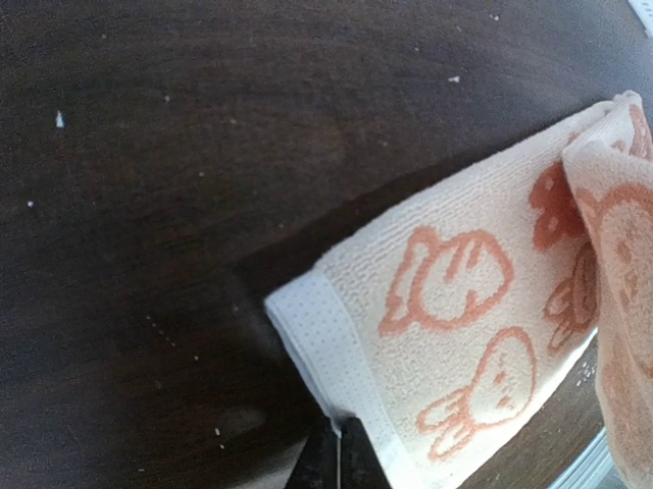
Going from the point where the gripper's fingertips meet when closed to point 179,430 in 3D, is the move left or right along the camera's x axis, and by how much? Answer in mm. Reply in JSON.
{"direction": "left", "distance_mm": 45}

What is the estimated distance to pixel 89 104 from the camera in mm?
64

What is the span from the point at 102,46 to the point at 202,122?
1.41 inches

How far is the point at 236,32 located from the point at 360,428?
0.11 metres

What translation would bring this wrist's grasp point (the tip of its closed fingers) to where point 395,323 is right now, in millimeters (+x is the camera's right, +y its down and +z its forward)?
(16, -33, 2)

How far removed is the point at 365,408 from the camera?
0.09 meters

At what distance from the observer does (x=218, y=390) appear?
0.282 ft

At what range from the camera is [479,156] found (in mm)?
113

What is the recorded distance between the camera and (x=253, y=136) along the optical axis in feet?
0.27

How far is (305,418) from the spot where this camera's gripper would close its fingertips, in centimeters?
1.2

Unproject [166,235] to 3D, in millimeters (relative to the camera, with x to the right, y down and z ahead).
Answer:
(-41, -5, 76)

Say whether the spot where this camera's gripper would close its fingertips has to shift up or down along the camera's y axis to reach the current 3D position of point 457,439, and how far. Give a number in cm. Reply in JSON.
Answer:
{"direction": "down", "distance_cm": 2.1}

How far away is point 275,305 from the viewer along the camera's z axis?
3.09 inches

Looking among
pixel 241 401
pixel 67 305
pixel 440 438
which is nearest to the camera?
pixel 67 305

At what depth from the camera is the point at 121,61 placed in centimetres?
6.5

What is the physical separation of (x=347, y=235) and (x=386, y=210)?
14 millimetres

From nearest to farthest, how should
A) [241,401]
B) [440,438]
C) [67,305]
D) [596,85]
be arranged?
[67,305], [241,401], [440,438], [596,85]

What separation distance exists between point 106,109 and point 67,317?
52 mm

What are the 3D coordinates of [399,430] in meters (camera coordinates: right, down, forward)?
(0.021, 0.059, 0.103)

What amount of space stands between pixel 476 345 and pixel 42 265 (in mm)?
135

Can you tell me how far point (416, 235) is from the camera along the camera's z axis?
0.313ft

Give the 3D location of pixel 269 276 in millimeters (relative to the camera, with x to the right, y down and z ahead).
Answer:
(-17, 6, 88)

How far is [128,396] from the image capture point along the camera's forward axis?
0.248 ft

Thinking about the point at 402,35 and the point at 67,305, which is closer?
the point at 67,305

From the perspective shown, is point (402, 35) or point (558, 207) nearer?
point (402, 35)

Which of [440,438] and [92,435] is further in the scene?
[440,438]

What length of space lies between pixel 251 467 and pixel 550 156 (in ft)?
0.53
